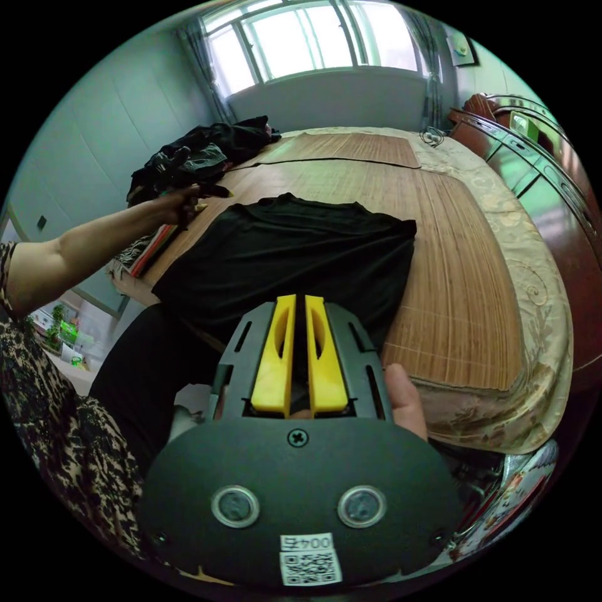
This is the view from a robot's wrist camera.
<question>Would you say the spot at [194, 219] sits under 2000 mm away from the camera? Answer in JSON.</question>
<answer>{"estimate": true}</answer>
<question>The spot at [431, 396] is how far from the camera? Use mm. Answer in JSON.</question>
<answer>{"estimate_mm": 214}</answer>
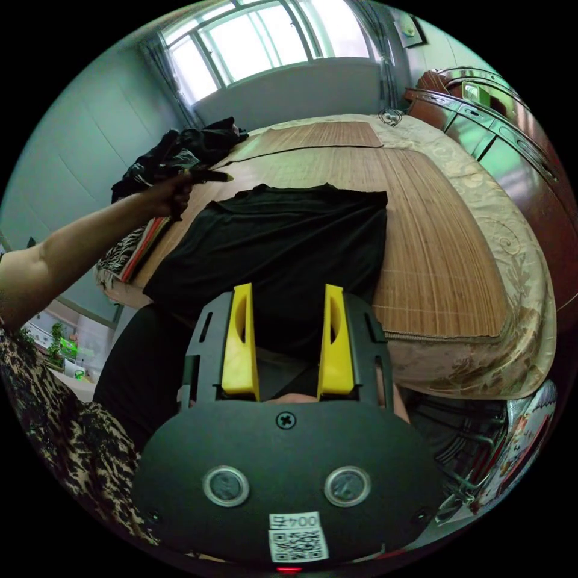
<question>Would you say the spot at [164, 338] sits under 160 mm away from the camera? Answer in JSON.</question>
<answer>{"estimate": false}</answer>
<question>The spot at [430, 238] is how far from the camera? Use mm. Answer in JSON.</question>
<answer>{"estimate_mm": 291}</answer>
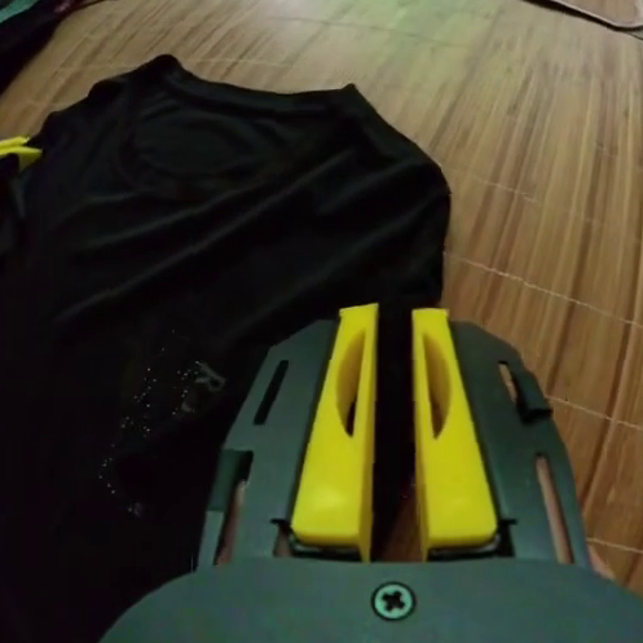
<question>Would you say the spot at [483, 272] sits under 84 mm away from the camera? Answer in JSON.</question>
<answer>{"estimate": false}</answer>
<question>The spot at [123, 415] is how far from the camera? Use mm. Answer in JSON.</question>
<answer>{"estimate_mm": 220}</answer>
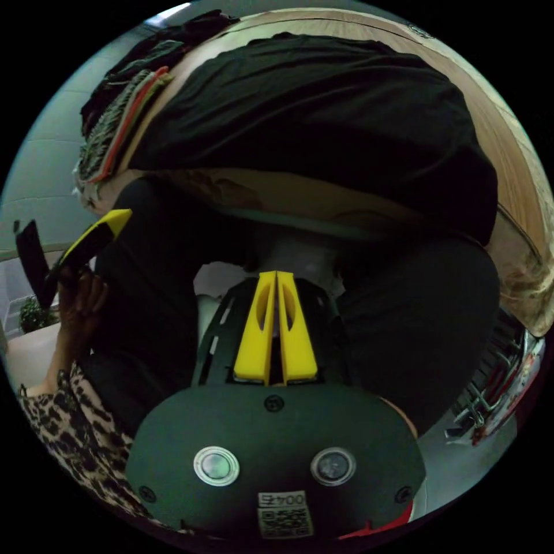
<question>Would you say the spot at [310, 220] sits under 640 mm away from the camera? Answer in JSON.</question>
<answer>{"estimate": true}</answer>
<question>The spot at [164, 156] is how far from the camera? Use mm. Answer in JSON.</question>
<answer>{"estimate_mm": 201}</answer>
